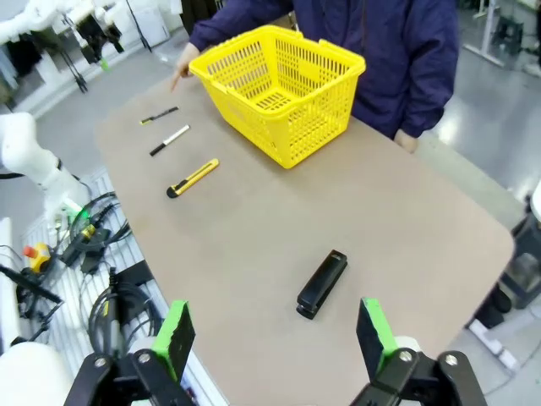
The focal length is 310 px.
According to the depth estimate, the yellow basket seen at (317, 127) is 61cm from the camera.
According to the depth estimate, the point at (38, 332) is 63cm from the camera.
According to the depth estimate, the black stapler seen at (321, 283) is 47cm from the camera.
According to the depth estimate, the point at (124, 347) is 64cm from the camera.
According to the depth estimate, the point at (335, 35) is 70cm from the camera.
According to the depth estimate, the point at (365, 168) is 63cm from the camera.
